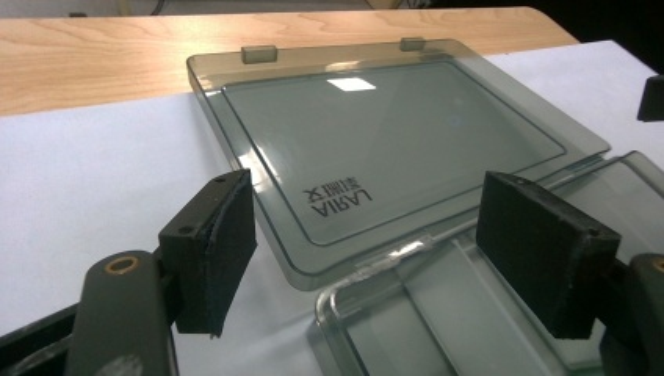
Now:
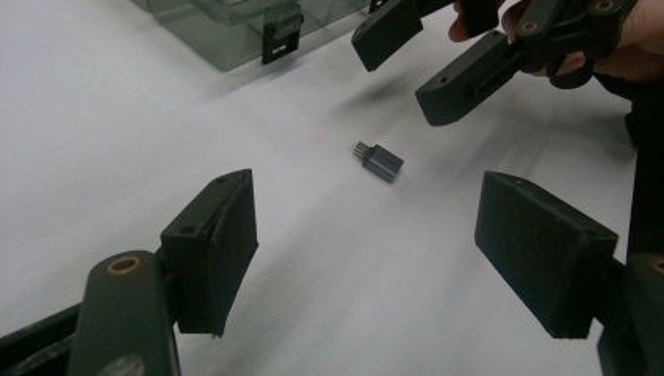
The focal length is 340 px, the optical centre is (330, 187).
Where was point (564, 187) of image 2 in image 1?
out of view
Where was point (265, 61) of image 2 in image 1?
out of view
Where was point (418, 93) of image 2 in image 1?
moved
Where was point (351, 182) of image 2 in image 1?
out of view
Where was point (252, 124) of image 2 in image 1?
out of view
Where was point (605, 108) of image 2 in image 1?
out of view
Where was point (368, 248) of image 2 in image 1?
out of view
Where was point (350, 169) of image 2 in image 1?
out of view
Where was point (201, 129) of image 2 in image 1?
out of view
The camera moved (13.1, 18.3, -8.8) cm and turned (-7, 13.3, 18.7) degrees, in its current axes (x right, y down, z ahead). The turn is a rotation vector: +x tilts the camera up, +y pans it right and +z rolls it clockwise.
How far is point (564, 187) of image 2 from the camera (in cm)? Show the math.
Same point in image 1: out of view, so can't triangulate
Depth by eye ≈ 21.6 cm
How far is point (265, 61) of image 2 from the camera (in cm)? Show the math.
Same point in image 1: out of view, so can't triangulate
Depth by eye ≈ 19.8 cm
